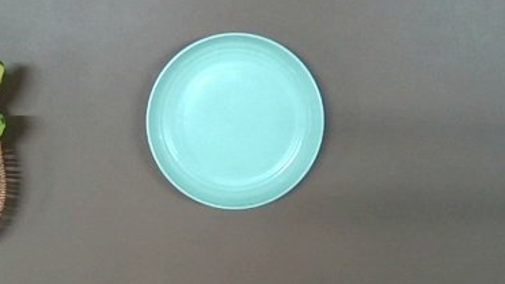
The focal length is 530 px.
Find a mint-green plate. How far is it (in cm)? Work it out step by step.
Pixel: (234, 121)
Opposite edges: (147, 120), (323, 120)
Apparent size = 323 - 147 = 176 px
Physical size ≈ 19.8 cm
Depth = focal length · physical size / apparent size = 530 · 19.8 / 176 = 59.6 cm
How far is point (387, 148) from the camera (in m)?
0.616
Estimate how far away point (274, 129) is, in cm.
60.8
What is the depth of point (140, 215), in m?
0.641
